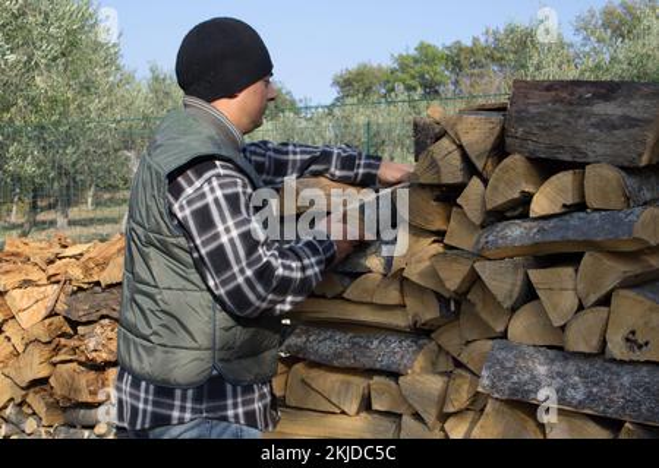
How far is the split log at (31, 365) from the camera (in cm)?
497.7
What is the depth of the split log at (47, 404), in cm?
507.4
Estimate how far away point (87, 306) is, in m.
4.801
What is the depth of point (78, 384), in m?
4.805
